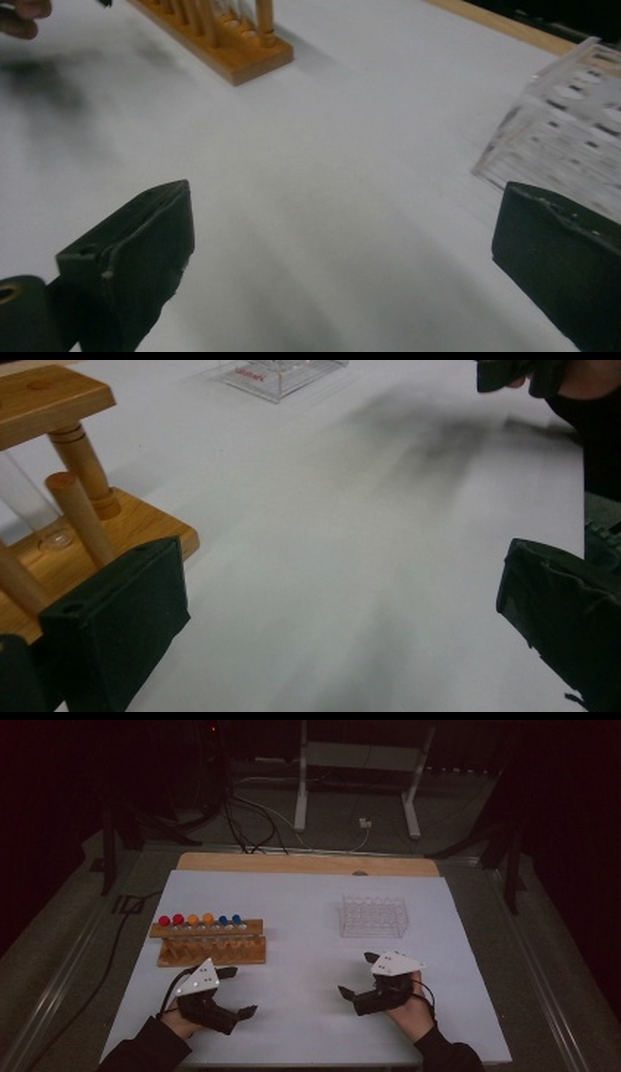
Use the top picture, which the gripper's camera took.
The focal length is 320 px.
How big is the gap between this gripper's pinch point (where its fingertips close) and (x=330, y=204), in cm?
8.5

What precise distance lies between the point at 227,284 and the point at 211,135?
4.53 inches

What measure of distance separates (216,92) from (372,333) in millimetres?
215

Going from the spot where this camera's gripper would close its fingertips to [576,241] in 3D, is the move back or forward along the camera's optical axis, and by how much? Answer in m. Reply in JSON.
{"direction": "back", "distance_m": 0.048}

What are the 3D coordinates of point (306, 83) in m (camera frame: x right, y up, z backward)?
(-0.003, 0.081, -0.280)

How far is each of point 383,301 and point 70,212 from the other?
0.185m

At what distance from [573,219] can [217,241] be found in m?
0.157

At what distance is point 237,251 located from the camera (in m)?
0.174

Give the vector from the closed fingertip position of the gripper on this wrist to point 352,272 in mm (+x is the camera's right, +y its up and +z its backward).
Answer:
(13, -44, -56)

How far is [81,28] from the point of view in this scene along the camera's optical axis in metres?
0.334

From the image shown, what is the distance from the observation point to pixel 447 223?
0.189 meters

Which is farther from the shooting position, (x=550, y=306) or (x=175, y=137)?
(x=175, y=137)

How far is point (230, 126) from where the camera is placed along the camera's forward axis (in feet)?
0.788

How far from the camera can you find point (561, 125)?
0.539 feet

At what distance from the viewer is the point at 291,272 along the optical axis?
16.7 cm

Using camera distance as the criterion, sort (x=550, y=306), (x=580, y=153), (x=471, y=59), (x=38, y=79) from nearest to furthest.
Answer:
(x=550, y=306) < (x=580, y=153) < (x=38, y=79) < (x=471, y=59)

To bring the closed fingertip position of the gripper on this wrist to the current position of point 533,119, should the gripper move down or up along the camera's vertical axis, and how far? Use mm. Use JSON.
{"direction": "up", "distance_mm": 37}

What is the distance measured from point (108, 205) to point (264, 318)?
0.118m

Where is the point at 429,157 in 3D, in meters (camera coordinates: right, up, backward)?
(0.085, 0.013, -0.225)

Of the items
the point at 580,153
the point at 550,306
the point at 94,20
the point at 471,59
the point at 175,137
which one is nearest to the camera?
the point at 550,306

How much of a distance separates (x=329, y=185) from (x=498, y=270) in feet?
0.349

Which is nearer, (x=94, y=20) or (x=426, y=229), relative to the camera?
(x=426, y=229)

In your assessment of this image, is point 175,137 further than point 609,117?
Yes

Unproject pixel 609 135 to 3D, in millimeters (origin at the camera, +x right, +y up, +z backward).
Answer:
(141, 19, -148)

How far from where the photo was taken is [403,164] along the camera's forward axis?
0.220 metres

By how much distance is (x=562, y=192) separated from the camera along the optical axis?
0.188 m

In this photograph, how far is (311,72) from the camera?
292 mm
